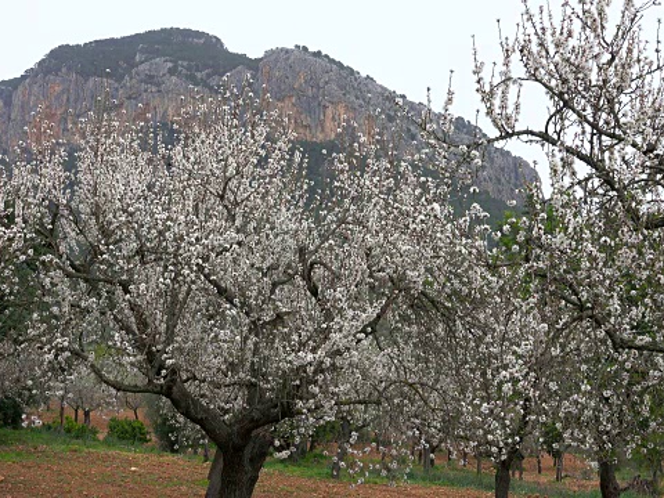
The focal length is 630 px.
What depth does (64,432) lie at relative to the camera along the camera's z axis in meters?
32.8

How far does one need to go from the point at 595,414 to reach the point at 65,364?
339 inches

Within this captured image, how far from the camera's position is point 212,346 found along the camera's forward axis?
1092 centimetres

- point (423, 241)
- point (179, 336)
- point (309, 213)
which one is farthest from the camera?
point (309, 213)

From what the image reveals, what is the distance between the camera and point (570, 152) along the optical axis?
6.42m

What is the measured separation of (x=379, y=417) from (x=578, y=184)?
640cm

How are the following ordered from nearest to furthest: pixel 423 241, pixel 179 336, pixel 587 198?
pixel 587 198
pixel 423 241
pixel 179 336

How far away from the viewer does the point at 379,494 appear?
2058 centimetres

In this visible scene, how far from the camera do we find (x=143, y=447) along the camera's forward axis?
1298 inches

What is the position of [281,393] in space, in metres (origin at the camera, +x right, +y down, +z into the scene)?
(-0.72, 2.05, 8.97)

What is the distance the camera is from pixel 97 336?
11.5m

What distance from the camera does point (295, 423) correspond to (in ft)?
33.4

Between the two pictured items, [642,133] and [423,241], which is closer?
[642,133]

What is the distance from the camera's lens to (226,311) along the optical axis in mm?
9217

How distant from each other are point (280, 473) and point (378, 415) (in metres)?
14.9

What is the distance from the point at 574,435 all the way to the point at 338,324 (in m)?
4.15

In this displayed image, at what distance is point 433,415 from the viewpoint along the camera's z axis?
30.3 ft

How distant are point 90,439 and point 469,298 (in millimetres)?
28211

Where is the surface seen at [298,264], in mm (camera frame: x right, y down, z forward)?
(-581, 273, 10841)

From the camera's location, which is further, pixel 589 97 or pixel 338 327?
pixel 338 327

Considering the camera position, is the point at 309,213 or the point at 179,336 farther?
the point at 309,213

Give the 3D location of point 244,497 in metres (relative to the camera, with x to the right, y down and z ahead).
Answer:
(-1.49, 4.21, 10.74)

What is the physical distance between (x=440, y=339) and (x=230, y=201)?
14.5 feet
